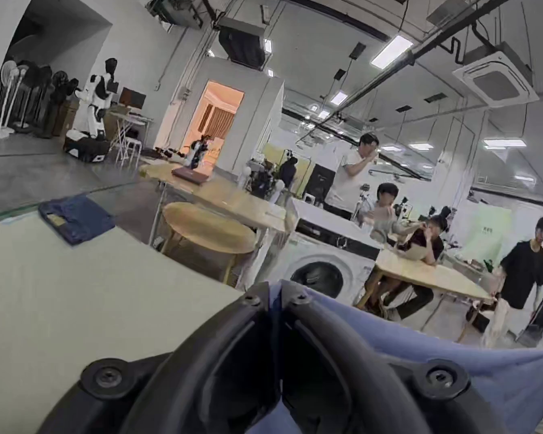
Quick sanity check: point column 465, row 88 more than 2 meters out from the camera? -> Yes.
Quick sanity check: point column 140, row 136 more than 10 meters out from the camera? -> No.
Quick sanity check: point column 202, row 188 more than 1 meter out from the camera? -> Yes.
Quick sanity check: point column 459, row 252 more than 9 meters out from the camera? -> No.
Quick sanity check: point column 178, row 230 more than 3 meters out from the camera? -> No.
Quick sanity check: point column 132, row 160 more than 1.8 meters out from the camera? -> Yes.
